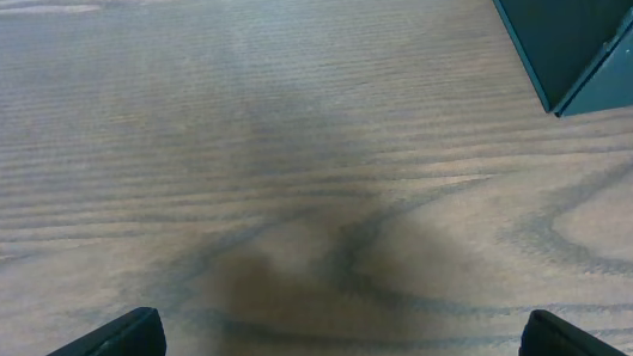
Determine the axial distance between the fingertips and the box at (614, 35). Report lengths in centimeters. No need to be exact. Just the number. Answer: 13
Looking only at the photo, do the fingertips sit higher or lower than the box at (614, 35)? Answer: lower
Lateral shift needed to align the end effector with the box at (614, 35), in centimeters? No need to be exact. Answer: 13 right
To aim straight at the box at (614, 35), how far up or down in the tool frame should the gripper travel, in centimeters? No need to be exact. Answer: 6 up
